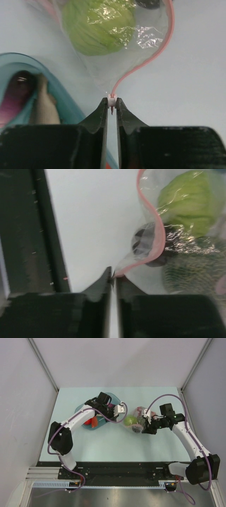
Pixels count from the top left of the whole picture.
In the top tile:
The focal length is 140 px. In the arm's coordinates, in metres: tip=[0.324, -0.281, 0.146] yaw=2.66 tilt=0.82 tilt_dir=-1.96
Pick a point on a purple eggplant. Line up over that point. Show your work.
Purple eggplant: pixel (15, 97)
Spot straight below the gripper: (111, 100)
Error right in the image ≈ -0.177 m
Error up in the image ≈ -0.011 m, ignoring height (the point only appears above the landing spot because of the viewpoint)
Image right, in the arm's axes = (cos(yaw), sin(yaw)) = (cos(2.66), sin(2.66)) = (-0.886, 0.463)
Image up, in the arm's axes = (-sin(yaw), cos(yaw)) = (-0.463, -0.886)
Move = error right × image right + error up × image up = -0.177 × (-0.886, 0.463) + (-0.011) × (-0.463, -0.886) = (0.162, -0.072) m
New position = tip + move = (0.324, -0.281) + (0.162, -0.072) = (0.486, -0.353) m
Distance to move = √(0.162² + (-0.072)²) = 0.177 m
Lined up before the move (within 0.02 m)? 0.177 ≥ 0.02, so no
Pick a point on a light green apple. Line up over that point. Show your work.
Light green apple: pixel (97, 28)
Spot straight below the gripper: (111, 100)
Error right in the image ≈ -0.022 m
Error up in the image ≈ 0.090 m
Image right, in the arm's axes = (cos(yaw), sin(yaw)) = (cos(2.66), sin(2.66)) = (-0.886, 0.463)
Image up, in the arm's axes = (-sin(yaw), cos(yaw)) = (-0.463, -0.886)
Move = error right × image right + error up × image up = -0.022 × (-0.886, 0.463) + 0.090 × (-0.463, -0.886) = (-0.022, -0.090) m
New position = tip + move = (0.324, -0.281) + (-0.022, -0.090) = (0.302, -0.371) m
Distance to move = √((-0.022)² + (-0.090)²) = 0.093 m
Lined up before the move (within 0.02 m)? 0.093 ≥ 0.02, so no
